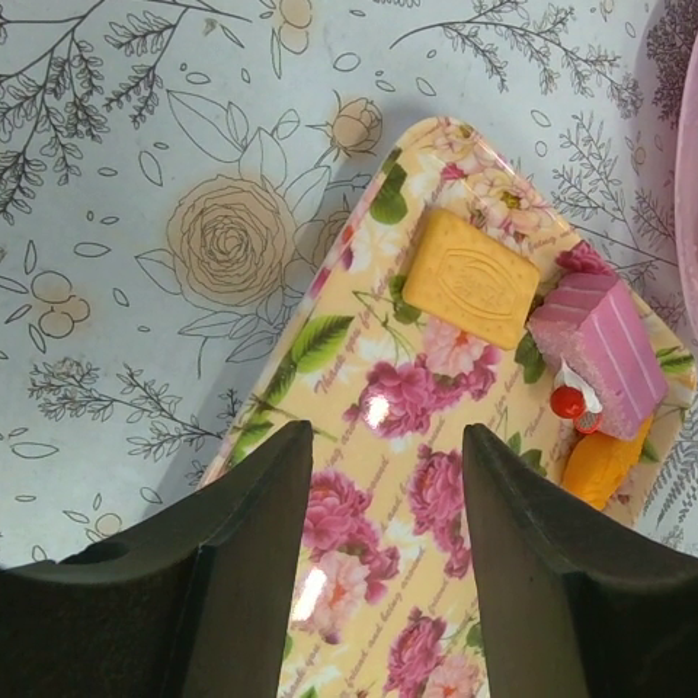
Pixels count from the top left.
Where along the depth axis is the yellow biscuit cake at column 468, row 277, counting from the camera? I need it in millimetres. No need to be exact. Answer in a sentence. That's 225 millimeters.
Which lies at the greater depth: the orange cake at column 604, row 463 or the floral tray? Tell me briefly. The orange cake, by depth.
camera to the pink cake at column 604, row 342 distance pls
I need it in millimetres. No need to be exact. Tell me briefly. 244 millimeters, roughly.
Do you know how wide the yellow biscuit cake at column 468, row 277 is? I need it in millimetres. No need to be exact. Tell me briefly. The yellow biscuit cake at column 468, row 277: about 35 millimeters.
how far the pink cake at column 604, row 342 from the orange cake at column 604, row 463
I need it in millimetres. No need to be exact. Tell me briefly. Just about 62 millimeters.
